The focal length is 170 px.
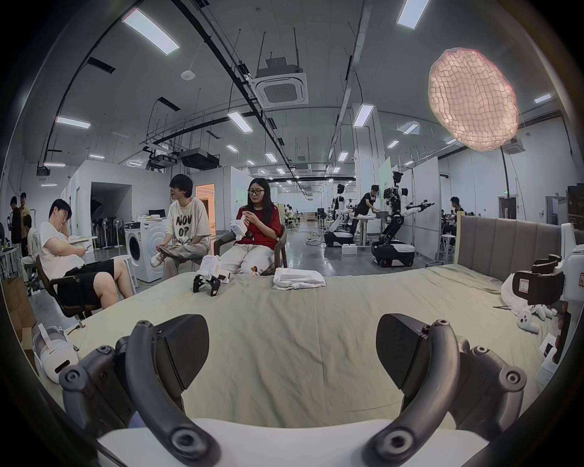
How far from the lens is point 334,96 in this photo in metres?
4.370

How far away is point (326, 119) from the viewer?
5.593 metres

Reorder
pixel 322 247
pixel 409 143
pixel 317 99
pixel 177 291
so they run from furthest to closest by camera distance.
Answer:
pixel 409 143
pixel 317 99
pixel 322 247
pixel 177 291

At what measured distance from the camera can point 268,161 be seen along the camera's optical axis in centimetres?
761.3

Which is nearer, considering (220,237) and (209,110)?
(220,237)

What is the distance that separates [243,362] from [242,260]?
90.6 centimetres

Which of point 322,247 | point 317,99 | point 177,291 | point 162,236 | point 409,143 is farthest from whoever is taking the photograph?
point 409,143

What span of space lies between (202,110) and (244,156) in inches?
124.79

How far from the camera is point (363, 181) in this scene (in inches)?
215.86

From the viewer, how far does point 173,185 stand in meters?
1.247

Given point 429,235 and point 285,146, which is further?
point 285,146

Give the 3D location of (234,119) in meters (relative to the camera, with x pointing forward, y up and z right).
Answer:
(3.574, 2.905, -1.467)

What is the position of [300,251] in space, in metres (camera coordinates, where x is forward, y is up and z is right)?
(3.884, -0.392, 0.185)

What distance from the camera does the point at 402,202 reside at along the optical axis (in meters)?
2.210

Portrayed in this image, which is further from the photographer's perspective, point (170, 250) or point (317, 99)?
point (317, 99)

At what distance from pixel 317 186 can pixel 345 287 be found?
23.010ft

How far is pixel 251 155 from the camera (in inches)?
289.75

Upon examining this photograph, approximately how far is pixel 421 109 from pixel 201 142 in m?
8.677

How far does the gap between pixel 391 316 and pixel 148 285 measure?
8.368 ft

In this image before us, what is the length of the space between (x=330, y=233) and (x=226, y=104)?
5.012 meters

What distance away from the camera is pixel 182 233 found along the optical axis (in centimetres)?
144.2

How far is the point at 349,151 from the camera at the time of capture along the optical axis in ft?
20.649

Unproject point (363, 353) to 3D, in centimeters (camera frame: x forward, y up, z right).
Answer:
(35.5, -31.1, 18.5)
